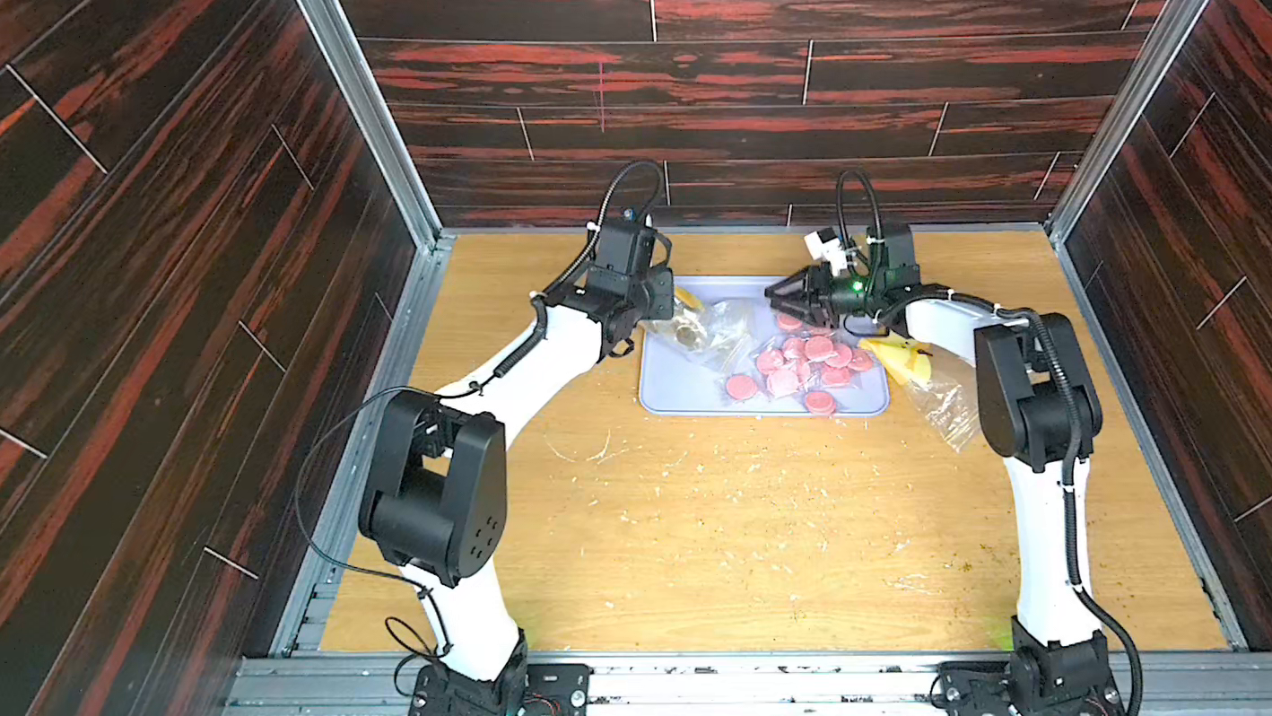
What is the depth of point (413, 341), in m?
1.092
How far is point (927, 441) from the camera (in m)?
0.955
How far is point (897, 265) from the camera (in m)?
0.880
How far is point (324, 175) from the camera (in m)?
0.938
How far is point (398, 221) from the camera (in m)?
1.182
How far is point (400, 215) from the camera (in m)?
1.180
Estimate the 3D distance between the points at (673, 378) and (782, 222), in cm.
40.1
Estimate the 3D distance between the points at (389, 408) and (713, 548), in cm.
51.1
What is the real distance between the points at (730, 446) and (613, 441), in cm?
17.1
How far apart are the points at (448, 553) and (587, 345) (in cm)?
22.1
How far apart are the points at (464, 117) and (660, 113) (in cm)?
31.2
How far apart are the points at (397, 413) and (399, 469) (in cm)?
4.1
